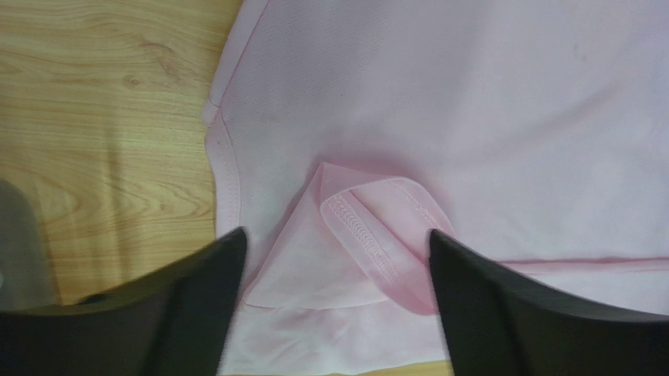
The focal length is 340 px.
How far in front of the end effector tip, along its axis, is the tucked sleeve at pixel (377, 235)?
44 mm from the fingertips.
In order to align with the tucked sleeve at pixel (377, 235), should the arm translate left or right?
Right for the tucked sleeve at pixel (377, 235).
